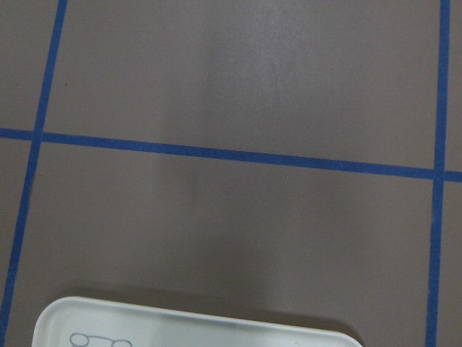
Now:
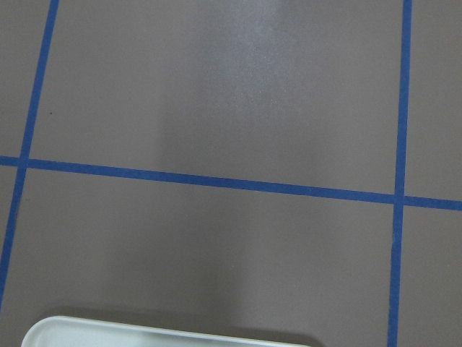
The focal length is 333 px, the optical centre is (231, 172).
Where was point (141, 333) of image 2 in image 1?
[161, 316]
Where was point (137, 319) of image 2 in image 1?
[156, 300]
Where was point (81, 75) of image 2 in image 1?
[96, 45]
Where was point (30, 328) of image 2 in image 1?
[44, 309]
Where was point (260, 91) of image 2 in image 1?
[287, 59]
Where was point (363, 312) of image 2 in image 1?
[400, 296]
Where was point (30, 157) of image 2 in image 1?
[45, 130]
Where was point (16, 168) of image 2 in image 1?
[30, 141]
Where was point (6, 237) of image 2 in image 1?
[19, 214]
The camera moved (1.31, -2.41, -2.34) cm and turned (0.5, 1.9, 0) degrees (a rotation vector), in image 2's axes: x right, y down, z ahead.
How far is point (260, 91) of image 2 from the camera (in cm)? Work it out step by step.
Same point in image 1: (287, 59)
Lens distortion: small
With the camera's turn undone = (287, 59) rotated by (-0.5, -1.9, 0) degrees = (276, 63)
Parallax in y = 63 - 91 = -28 px
Pixels from centre = 63 - 172 = -109 px
Depth = (focal length * move down - pixels from centre * move ahead) / parallax = (333 * (-2.41) - (-109) * (-2.34)) / (-28) = (-802.53 - 255.06) / (-28) = -1057.59 / (-28) = 37.8 cm
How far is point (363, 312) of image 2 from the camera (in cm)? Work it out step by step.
Same point in image 1: (400, 296)
Lens distortion: small
With the camera's turn undone = (400, 296) rotated by (-0.5, -1.9, 0) degrees = (387, 297)
Parallax in x = 387 - 363 = 24 px
Pixels from centre = 387 - 231 = 156 px
Depth = (focal length * move right - pixels from centre * move ahead) / parallax = (333 * 1.31 - 156 * (-2.34)) / 24 = (436.23 - (-365.04)) / 24 = 801.27 / 24 = 33.4 cm
